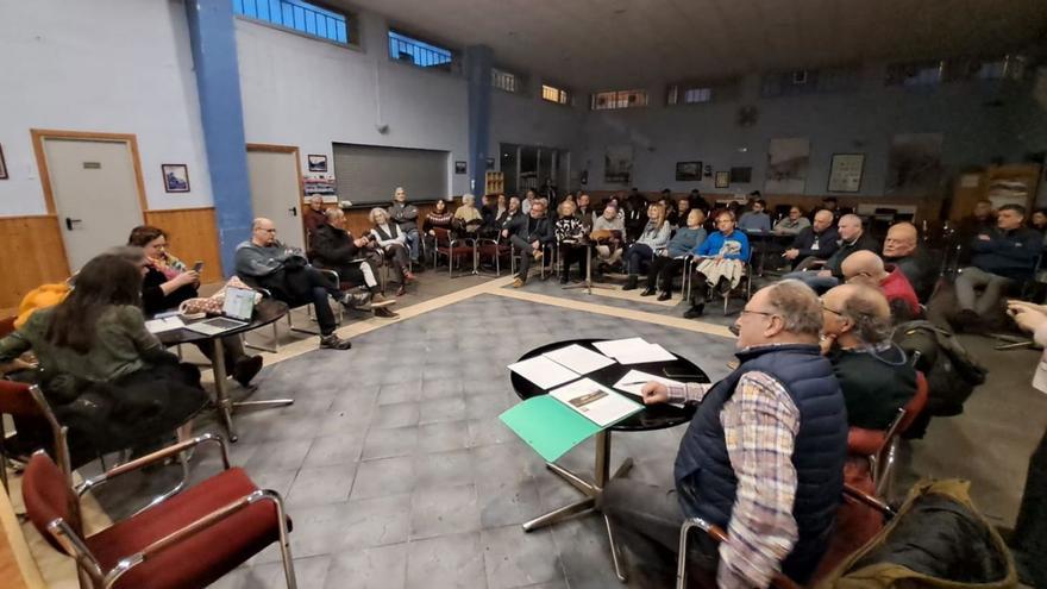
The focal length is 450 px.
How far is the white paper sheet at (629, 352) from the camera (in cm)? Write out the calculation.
Opposite edges: (592, 343), (676, 358)
Real span ≈ 39.8 cm
Apparent span = √((676 - 592)² + (358 - 343)²) = 85 px
Distance from the camera = focal length × real span / apparent span = 450 × 39.8 / 85 = 210.7 cm
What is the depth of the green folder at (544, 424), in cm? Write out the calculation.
Opposite edges: (498, 417), (603, 429)
Real span ≈ 35.2 cm
Apparent span = √((603 - 498)² + (429 - 417)²) = 106 px
Distance from the camera = focal length × real span / apparent span = 450 × 35.2 / 106 = 149.4 cm
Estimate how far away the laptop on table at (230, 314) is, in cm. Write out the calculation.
Opposite edges: (184, 327), (259, 294)
Real span ≈ 47.2 cm
Apparent span = √((259 - 184)² + (327 - 294)²) = 82 px
Distance from the camera = focal length × real span / apparent span = 450 × 47.2 / 82 = 259.0 cm
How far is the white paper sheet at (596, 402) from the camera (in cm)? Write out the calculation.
Opposite edges: (548, 393), (643, 407)
Real span ≈ 34.6 cm
Apparent span = √((643 - 548)² + (407 - 393)²) = 96 px
Distance from the camera = focal length × real span / apparent span = 450 × 34.6 / 96 = 162.2 cm
